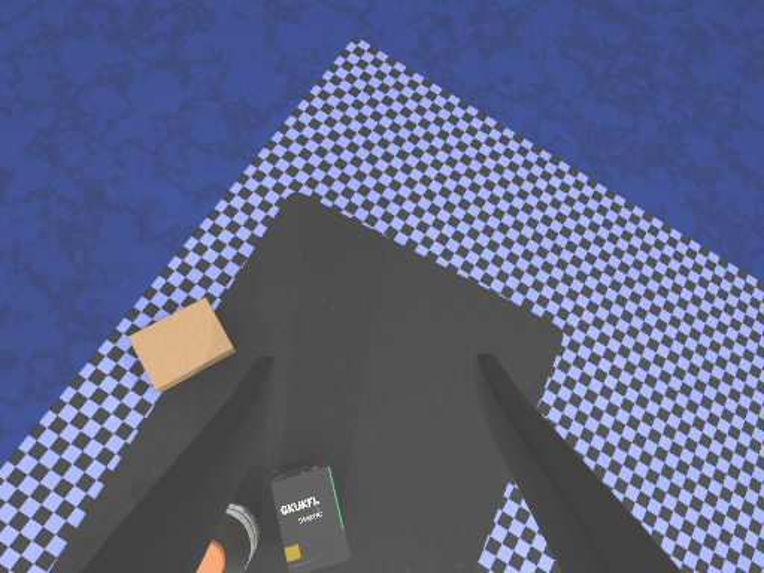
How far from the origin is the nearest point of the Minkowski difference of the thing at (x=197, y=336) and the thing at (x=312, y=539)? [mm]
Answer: 132 mm
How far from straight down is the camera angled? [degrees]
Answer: 19°
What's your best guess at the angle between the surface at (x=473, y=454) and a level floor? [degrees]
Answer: 0°
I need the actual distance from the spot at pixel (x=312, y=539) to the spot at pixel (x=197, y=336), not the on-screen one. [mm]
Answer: 250 mm
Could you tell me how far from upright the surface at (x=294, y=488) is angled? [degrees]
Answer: 90°
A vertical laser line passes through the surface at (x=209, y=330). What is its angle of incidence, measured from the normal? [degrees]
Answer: 0°
